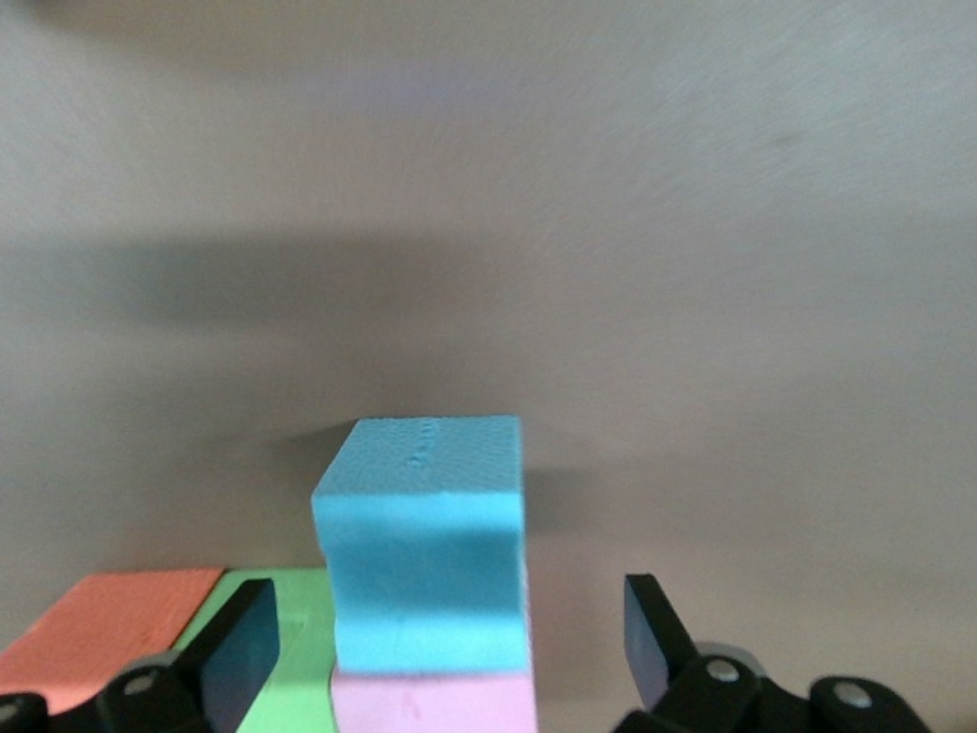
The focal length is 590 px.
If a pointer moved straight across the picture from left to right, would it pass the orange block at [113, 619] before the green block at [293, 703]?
yes
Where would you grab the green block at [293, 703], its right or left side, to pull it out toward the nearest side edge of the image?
left
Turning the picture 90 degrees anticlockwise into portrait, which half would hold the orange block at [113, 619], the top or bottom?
bottom
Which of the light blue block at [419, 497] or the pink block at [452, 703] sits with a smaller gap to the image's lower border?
the pink block
